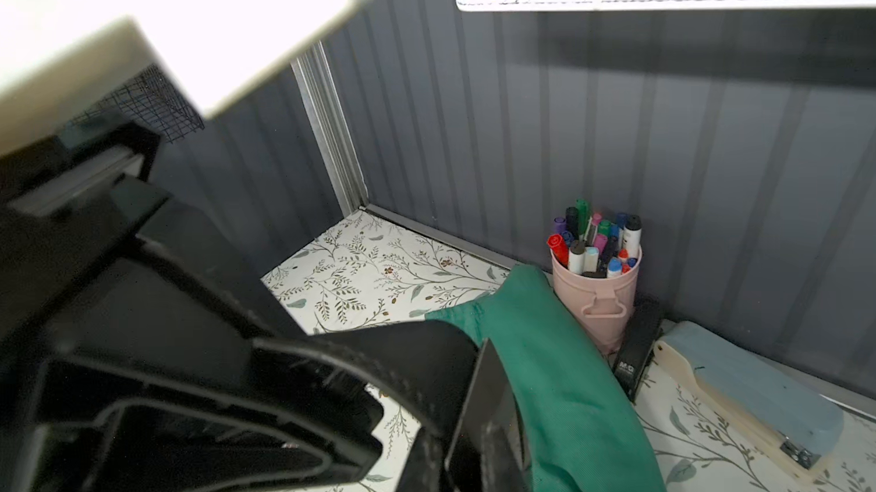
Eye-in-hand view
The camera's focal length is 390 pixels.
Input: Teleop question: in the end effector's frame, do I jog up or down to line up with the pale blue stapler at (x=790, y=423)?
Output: down
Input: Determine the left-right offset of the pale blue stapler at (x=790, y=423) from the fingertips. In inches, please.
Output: 10 in right
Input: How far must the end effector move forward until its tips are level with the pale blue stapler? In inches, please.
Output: 6 in
